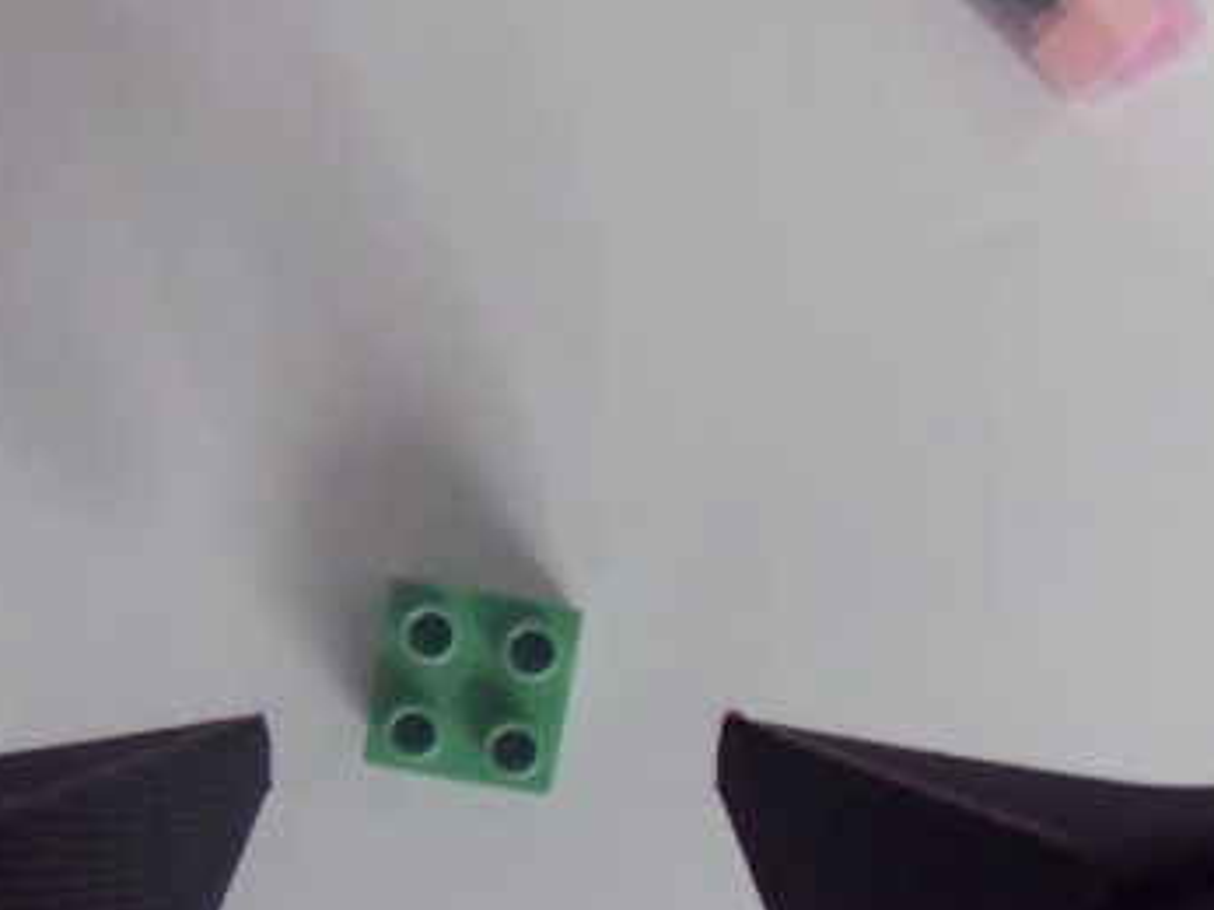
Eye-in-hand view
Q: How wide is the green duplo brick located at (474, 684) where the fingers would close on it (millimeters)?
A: about 31 mm
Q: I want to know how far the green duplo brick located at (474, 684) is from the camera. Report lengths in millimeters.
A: about 124 mm
